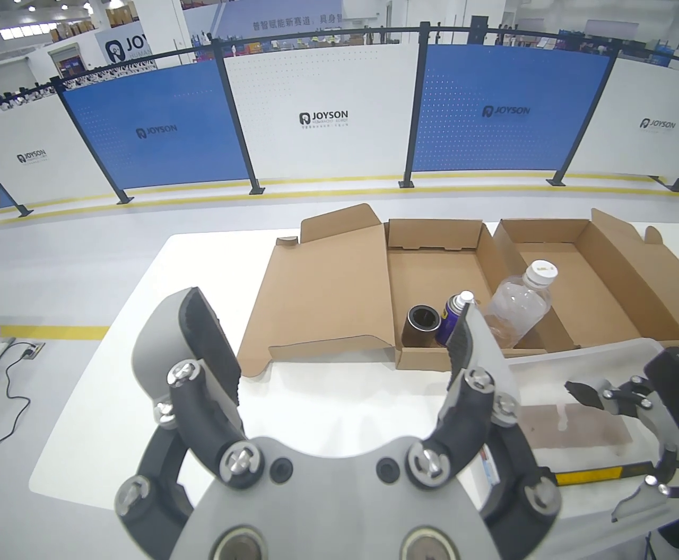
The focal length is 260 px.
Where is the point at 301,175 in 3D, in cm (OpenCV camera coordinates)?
(-33.0, -114.5, 248.3)

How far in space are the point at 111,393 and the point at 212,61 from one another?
2416 mm

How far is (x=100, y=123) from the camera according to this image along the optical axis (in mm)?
2099

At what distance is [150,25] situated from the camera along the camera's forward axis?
2276mm

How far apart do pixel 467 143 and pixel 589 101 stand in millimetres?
995

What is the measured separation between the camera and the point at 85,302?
1642 mm

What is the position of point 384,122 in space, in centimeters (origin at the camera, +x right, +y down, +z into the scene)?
(41.4, -142.8, 209.7)

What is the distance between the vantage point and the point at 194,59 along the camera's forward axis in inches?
70.93

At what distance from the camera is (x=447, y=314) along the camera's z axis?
0.378 metres

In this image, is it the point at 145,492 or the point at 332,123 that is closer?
the point at 145,492

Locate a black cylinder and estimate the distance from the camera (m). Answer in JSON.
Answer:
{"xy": [421, 324], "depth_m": 0.412}

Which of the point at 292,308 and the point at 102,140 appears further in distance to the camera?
the point at 102,140

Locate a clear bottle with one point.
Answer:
(518,308)

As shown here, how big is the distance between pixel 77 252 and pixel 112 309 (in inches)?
38.91

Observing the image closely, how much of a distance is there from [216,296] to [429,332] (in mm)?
429

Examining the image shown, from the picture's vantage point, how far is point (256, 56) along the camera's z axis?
1.781 metres

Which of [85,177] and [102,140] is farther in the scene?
[85,177]

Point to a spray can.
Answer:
[452,316]

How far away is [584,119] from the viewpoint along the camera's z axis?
1.948m

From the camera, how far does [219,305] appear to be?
0.520 meters
